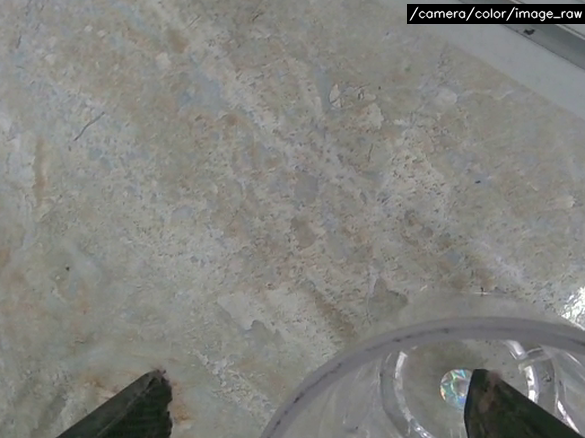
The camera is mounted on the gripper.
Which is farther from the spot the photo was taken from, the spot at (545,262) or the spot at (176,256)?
the spot at (176,256)
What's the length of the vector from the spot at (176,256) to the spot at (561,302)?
~14.0 centimetres
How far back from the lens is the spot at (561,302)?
~13.7 centimetres
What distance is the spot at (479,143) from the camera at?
~14.4 centimetres
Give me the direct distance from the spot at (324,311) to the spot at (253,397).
~4.5 centimetres
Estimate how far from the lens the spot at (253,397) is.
~17.0 centimetres
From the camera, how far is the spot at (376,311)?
~15.5 centimetres
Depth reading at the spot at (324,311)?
~16.1 centimetres
